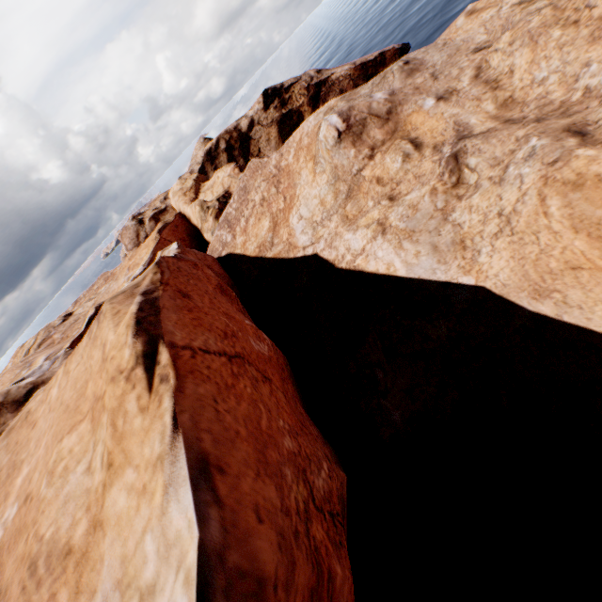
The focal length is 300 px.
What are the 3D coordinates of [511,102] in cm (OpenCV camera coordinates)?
(906, -853, 1297)

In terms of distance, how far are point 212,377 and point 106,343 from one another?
2.79 metres

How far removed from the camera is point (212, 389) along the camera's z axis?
497cm

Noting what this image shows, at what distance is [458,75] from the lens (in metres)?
15.2

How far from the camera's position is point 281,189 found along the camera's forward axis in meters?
21.9

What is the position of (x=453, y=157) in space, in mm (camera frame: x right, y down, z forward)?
(6522, -6121, 12844)

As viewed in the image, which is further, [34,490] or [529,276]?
[529,276]

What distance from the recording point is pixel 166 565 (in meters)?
3.09

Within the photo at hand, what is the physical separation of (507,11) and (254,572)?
22.9m

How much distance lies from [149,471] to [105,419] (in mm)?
1759

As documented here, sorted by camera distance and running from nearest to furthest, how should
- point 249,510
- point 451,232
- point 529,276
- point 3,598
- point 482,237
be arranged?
point 249,510 < point 3,598 < point 529,276 < point 482,237 < point 451,232

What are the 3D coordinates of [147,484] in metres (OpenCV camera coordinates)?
(-1.98, 2.37, 3.88)

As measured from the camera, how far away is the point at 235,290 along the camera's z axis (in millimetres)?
22578

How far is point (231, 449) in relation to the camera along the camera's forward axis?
160 inches

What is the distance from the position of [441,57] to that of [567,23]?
6.07 meters

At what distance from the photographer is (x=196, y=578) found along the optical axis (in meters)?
2.74

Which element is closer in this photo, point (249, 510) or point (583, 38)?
point (249, 510)

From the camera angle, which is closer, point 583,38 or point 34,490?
point 34,490

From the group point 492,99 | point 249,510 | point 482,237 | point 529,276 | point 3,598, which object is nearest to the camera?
point 249,510

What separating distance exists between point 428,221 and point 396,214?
5.71ft

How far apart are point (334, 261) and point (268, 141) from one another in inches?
1447

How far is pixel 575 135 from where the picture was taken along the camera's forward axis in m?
9.55

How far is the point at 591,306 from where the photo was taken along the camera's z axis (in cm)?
842
